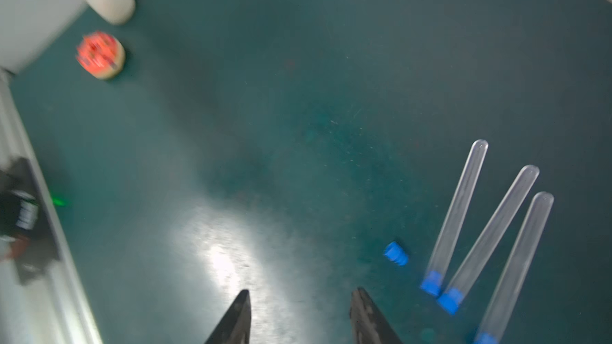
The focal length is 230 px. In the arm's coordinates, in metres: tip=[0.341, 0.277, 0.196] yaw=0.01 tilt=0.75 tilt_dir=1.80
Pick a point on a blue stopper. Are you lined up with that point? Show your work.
Blue stopper: at (394, 252)
Where the gripper would land if lowered vertically: (330, 264)
Gap right in the picture ≈ 0.068 m
Gap up in the picture ≈ 0.013 m
Picture right, in the arm's axes = (cos(yaw), sin(yaw)) = (cos(0.01), sin(0.01)) = (1.000, 0.010)
Picture up, in the arm's axes = (-sin(yaw), cos(yaw)) = (-0.010, 1.000)
Move = gap right * picture right + gap up * picture up = 0.068 * (1.000, 0.010) + 0.013 * (-0.010, 1.000) = (0.068, 0.014) m
Target = tip + move = (0.341, 0.277) + (0.068, 0.014) = (0.409, 0.291) m
Length of the move = sqrt(0.068^2 + 0.014^2) = 0.069 m
Lined up (within 0.02 m)? 0.069 >= 0.02, so no
